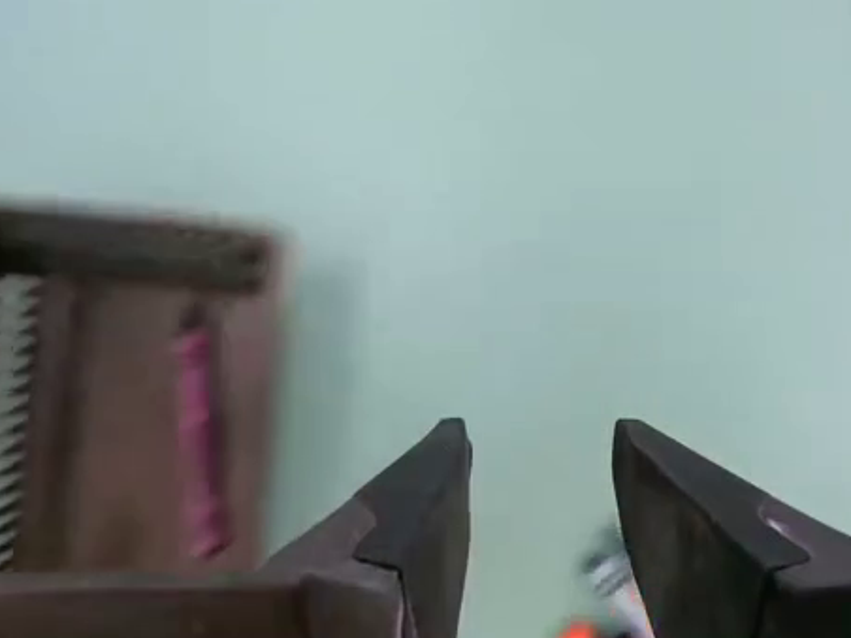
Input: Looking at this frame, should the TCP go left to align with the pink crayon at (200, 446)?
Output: yep
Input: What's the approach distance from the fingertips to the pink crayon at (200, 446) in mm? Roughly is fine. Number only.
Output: 115
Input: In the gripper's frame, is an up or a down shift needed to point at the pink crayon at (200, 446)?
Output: down
